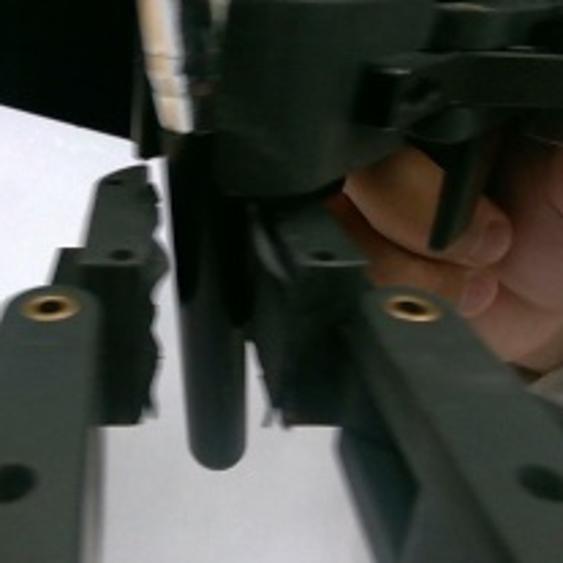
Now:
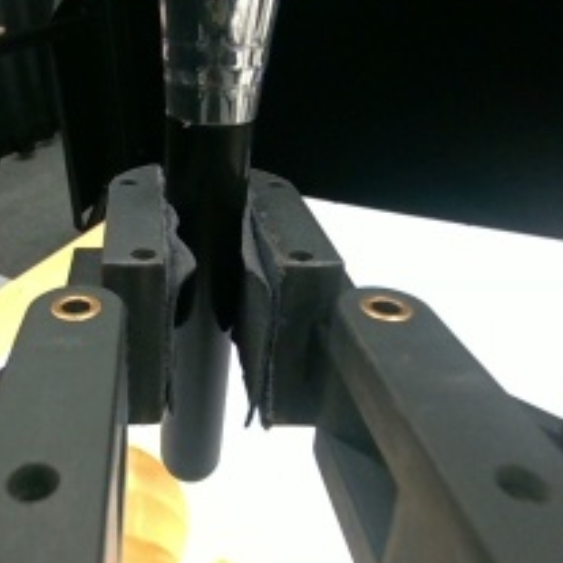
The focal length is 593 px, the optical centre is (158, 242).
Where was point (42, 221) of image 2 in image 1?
out of view
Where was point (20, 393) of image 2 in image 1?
on the gripper
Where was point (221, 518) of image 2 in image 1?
out of view
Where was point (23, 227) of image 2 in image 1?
out of view
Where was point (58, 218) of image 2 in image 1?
out of view
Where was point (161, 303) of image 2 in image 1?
on the gripper
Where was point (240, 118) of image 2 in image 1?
moved
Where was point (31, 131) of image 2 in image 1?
out of view
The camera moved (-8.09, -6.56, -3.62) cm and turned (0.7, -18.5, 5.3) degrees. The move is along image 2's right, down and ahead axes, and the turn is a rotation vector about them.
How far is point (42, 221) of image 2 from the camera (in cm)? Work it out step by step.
Match in image 1: out of view, so can't triangulate
Depth ~ 214.2 cm
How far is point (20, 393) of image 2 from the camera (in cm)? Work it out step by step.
Match in image 1: it moves with the camera, so can't triangulate
Depth ~ 6.2 cm
